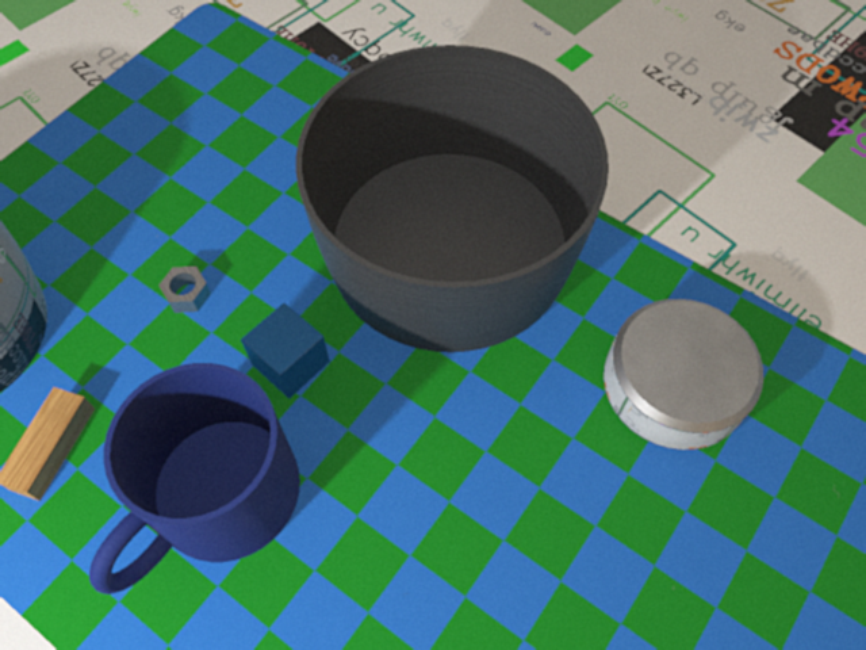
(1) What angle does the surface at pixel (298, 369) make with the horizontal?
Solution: 89°.
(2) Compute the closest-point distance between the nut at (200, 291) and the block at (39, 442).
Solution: 7.6 centimetres.
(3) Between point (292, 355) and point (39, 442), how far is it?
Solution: 14.9 centimetres.
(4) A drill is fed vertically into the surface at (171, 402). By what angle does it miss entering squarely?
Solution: 90°.
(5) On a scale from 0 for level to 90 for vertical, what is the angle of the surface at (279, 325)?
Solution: 0°.
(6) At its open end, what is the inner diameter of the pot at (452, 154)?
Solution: 17.1 centimetres.
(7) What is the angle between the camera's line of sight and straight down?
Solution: 29°.
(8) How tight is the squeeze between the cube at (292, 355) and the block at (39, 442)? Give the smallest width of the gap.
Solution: 9.5 centimetres.
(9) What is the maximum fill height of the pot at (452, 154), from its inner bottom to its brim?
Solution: 8.8 centimetres.
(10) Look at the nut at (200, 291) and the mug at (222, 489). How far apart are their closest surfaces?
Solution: 7.8 centimetres.
